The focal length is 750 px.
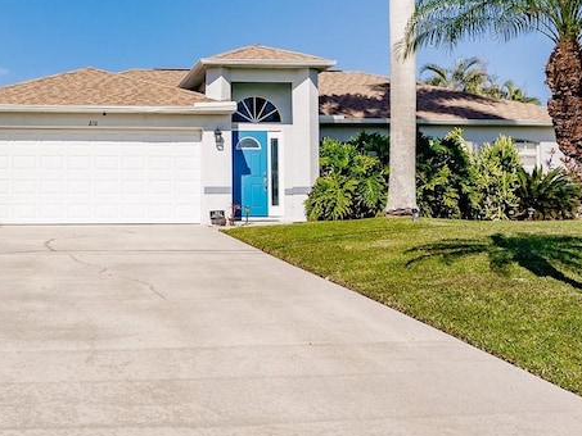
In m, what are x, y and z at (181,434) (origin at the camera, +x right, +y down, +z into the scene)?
(-0.67, 1.33, 4.58)

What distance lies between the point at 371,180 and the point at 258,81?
4.20m

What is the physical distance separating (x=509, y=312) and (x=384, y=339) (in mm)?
1558

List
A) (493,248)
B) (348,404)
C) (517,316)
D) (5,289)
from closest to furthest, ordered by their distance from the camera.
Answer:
1. (348,404)
2. (517,316)
3. (5,289)
4. (493,248)

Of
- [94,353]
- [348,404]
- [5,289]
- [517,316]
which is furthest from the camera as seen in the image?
[5,289]

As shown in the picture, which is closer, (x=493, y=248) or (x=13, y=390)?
(x=13, y=390)

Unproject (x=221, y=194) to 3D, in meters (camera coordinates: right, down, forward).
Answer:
(-1.75, -0.60, 18.79)

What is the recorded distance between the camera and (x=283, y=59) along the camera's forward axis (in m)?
19.7

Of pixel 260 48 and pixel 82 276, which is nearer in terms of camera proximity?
pixel 82 276

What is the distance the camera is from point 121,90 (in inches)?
766

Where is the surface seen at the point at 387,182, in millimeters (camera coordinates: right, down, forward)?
(2440, -896, 18890)

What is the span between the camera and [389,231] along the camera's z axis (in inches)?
565

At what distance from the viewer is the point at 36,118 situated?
59.5ft

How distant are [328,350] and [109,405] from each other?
2.25 meters

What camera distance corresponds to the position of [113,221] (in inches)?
732

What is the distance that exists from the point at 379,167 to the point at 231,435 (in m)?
14.9

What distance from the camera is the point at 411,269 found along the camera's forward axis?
1046 cm

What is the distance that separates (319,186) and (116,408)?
14.1 meters

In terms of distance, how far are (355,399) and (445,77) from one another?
38.4 m

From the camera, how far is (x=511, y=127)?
22.4m

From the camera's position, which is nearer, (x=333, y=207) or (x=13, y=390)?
(x=13, y=390)

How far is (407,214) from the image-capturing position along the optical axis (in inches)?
681

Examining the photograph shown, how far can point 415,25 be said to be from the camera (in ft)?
31.7
